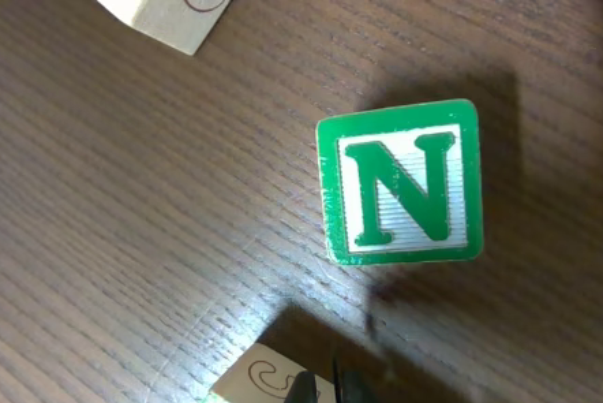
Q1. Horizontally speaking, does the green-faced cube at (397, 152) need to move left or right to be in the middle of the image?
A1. left

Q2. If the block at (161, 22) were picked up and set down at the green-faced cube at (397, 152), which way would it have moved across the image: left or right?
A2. right

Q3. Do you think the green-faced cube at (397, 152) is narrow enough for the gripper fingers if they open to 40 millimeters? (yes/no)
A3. Yes.

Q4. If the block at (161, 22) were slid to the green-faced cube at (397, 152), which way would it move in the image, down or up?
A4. down

